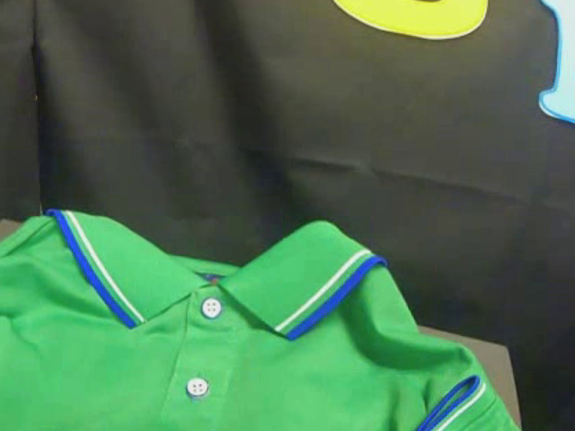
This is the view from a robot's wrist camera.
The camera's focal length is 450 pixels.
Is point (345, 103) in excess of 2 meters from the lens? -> No
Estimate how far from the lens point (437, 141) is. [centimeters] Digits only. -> 70.4
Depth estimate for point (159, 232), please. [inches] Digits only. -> 31.0
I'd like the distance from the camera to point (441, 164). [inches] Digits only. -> 28.1
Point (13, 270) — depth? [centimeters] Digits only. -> 19.3
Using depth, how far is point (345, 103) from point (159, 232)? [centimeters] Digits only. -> 41.9
